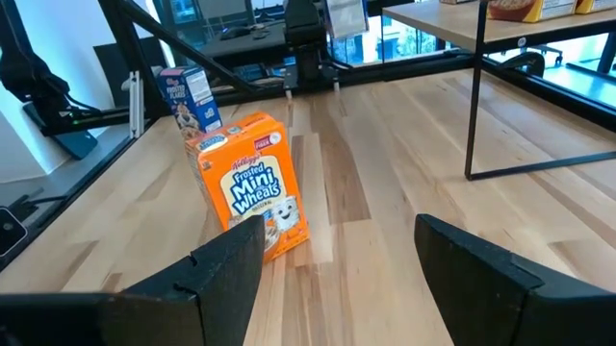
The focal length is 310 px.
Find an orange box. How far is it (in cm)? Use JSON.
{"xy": [238, 154], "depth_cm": 23.9}
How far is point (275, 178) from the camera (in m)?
0.265
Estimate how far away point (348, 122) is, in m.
0.541
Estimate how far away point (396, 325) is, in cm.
22.4
